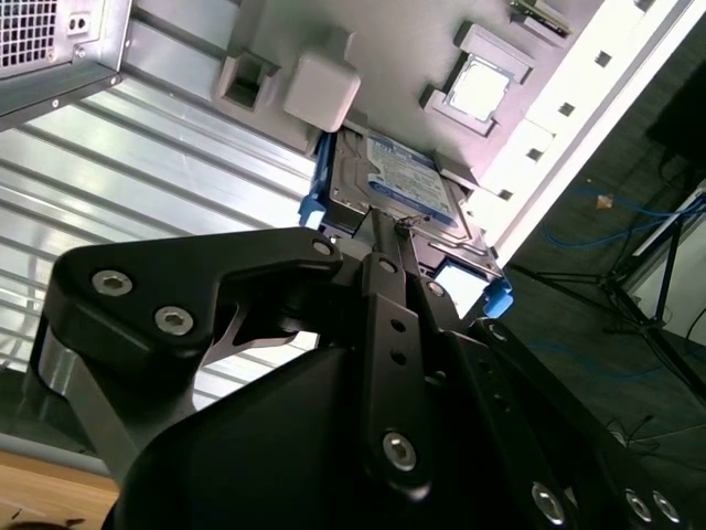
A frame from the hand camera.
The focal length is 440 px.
Who's closer to the camera, point (148,213) or point (526,48)?
(1) point (148,213)
(2) point (526,48)
2
Now find how far point (239,468) is from point (380,114).
(1) 30.5 centimetres
(2) 64.8 centimetres
(3) 14.3 centimetres
1
Tell me the distance between the camera and point (603,351).
(1) 290.8 centimetres
(2) 151.0 centimetres
2
Say how much deeper point (380,114) sits than point (239,468).
(1) 17.0 centimetres
(2) 26.9 centimetres
(3) 67.3 centimetres
(4) 42.5 centimetres
2
closer one? point (629,204) / point (617,441)
(1) point (617,441)
(2) point (629,204)
1
